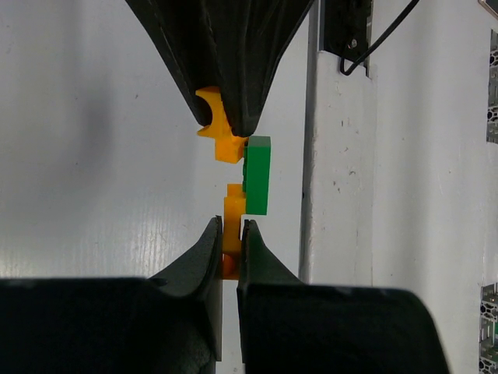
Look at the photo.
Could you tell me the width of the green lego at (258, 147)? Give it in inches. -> 0.4
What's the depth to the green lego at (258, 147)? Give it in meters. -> 0.121
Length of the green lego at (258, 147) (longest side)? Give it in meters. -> 0.033
